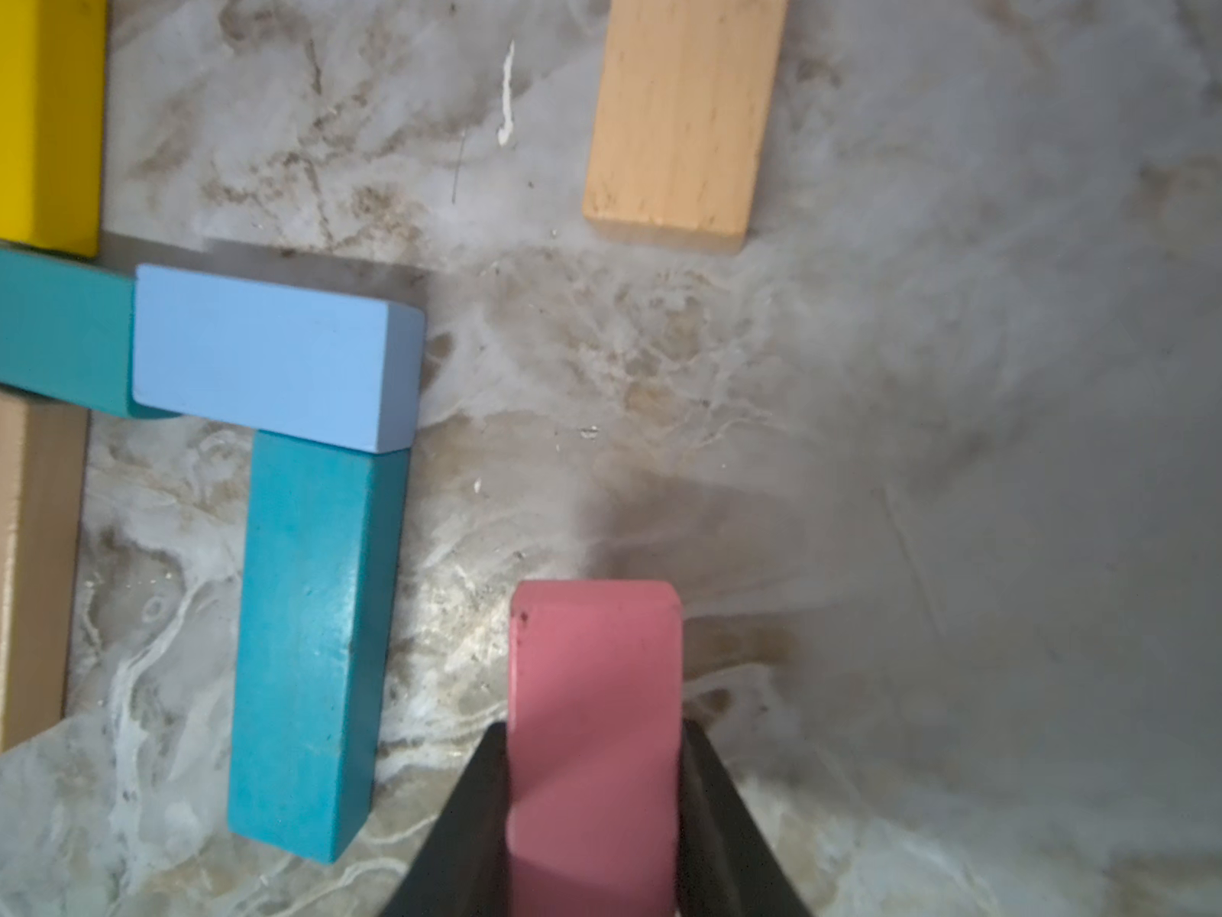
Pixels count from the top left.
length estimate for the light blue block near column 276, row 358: 62 mm.
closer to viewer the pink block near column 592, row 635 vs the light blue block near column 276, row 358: The pink block.
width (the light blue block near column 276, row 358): 28 mm.
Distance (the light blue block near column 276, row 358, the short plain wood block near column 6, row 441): 78 mm.
